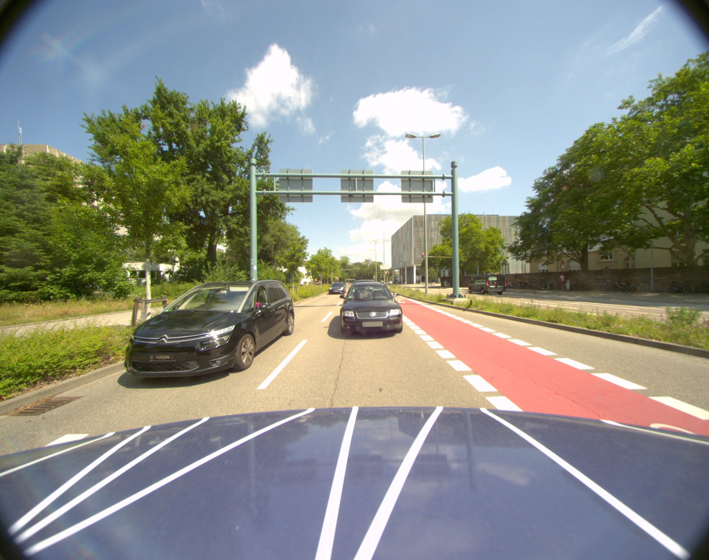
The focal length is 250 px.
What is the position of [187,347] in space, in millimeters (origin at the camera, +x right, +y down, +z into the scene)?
(-2485, 961, 3678)

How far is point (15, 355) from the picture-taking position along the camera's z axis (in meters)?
4.05

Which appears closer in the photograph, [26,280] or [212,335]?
[212,335]

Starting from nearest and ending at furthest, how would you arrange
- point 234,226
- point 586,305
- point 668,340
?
point 668,340 → point 586,305 → point 234,226

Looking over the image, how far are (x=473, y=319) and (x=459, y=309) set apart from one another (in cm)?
199

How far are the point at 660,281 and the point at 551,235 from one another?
9056 millimetres

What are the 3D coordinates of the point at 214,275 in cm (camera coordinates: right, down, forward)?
(-1156, -57, 2039)

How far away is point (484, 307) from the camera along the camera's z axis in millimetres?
10706

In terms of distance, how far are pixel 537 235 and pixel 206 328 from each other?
32625 mm

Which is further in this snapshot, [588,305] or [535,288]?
[535,288]

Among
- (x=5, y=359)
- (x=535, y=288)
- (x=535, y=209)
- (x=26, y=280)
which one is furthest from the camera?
(x=535, y=288)

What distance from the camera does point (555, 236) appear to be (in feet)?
77.8

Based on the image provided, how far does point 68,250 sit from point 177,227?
10945mm

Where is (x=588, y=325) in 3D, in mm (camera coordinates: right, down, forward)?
(6429, 1173, 6878)

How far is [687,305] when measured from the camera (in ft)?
48.3

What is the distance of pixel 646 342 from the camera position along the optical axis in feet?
16.6

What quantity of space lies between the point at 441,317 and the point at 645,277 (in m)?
26.1

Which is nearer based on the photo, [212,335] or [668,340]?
[212,335]

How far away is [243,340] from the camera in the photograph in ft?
14.7

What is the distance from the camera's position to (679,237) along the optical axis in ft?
74.4

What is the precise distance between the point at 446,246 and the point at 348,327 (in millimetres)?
46851

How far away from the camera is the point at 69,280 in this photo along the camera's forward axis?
12.6m

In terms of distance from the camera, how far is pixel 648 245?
23.5 meters
